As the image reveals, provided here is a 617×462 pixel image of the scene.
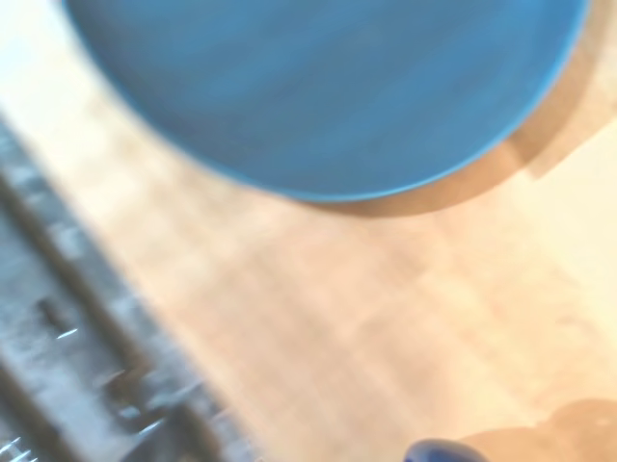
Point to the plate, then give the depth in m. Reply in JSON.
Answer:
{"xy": [319, 87], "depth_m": 0.238}

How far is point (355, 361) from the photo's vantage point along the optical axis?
0.242 meters

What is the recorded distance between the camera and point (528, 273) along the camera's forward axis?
0.252 meters

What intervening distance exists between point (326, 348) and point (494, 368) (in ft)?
0.241

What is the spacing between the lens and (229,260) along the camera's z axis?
23.6cm

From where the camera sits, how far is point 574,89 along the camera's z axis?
257mm

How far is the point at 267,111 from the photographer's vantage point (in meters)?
0.234

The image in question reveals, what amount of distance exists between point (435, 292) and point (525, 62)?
100 millimetres

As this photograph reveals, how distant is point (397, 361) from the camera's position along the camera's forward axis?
24.5 centimetres

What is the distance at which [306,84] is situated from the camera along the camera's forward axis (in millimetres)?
238

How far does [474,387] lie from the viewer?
24.9cm

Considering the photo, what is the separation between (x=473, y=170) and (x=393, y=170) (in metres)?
0.042

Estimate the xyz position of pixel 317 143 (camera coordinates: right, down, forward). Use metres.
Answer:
(0.000, -0.037, 0.234)

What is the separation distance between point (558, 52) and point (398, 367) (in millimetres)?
141

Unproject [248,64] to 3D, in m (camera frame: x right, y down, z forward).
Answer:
(-0.028, -0.069, 0.236)
